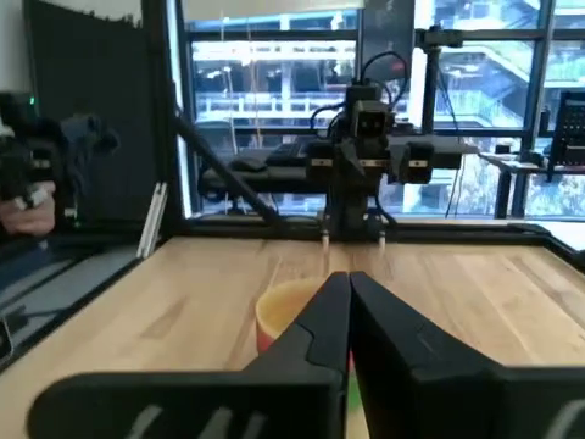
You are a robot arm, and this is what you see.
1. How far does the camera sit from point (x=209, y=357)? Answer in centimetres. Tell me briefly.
42 centimetres.
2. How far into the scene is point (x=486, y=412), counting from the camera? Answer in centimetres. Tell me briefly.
Its depth is about 4 centimetres.
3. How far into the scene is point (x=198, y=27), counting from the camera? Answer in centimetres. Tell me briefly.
The depth is 376 centimetres.
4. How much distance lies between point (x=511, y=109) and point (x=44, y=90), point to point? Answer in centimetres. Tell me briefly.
They're about 378 centimetres apart.
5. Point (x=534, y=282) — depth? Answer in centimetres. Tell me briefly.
Its depth is about 58 centimetres.
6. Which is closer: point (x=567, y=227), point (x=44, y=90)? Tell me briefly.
Point (x=44, y=90) is nearer.
